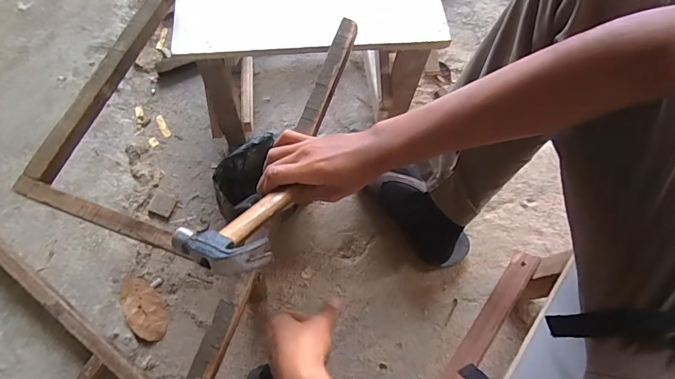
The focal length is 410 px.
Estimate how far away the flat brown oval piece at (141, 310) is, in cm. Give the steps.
Edges: (125, 280), (161, 340)
Real span ~ 12.2 cm
Span in pixels = sqrt((161 - 125)**2 + (340 - 280)**2) = 70 px
Depth = focal length * real span / span in pixels = 410 * 12.2 / 70 = 71.5 cm
